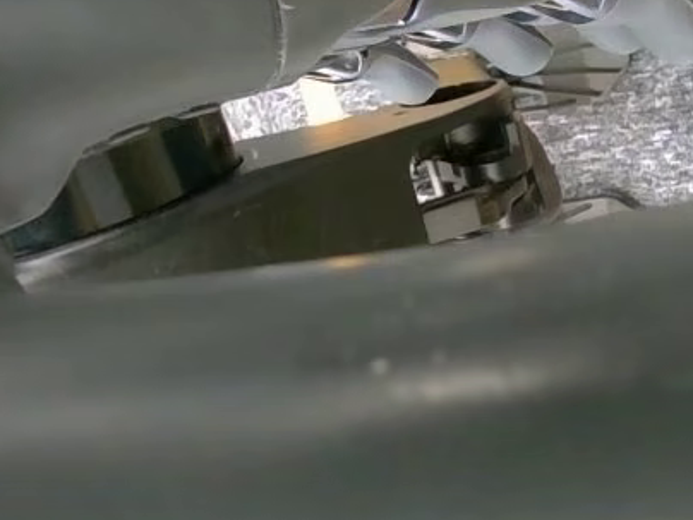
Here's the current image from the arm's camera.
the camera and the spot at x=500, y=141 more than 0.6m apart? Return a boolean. False
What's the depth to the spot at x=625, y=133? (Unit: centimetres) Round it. 65cm
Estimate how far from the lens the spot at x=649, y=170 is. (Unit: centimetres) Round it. 65cm
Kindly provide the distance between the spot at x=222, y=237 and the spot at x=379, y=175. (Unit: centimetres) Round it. 6cm
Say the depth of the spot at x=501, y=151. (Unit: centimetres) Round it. 31cm
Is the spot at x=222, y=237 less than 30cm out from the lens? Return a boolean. True
